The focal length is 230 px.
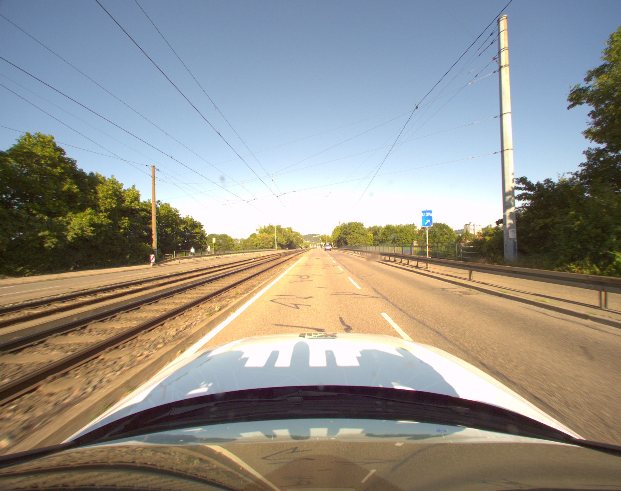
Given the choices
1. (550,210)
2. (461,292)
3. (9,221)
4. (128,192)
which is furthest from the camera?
(128,192)

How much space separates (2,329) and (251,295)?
15.8 feet

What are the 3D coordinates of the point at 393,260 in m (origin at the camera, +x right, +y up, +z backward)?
(6.24, -1.27, -18.42)

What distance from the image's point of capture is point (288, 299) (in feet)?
22.0

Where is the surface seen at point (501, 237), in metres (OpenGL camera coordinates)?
(10.19, 0.35, -12.72)

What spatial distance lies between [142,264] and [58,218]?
9.45m

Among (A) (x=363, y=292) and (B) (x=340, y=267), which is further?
(B) (x=340, y=267)

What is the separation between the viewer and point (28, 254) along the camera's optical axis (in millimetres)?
16160

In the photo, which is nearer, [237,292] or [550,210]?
[237,292]

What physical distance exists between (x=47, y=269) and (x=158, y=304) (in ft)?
61.5

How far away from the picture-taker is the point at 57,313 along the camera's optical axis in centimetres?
541

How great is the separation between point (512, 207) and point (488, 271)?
6214mm

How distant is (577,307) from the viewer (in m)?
4.92

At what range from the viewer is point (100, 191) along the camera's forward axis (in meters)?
22.5

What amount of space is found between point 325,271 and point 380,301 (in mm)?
7224

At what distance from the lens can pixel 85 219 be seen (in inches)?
731

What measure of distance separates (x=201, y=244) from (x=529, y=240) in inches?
1752

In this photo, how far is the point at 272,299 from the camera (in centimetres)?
666

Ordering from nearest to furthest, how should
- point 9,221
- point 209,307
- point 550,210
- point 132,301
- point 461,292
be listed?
point 209,307 → point 132,301 → point 461,292 → point 550,210 → point 9,221

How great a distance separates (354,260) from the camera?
881 inches

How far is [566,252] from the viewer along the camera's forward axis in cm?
898

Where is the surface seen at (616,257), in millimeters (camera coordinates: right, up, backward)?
(9507, -417, -7335)

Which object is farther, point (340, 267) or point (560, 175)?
point (340, 267)
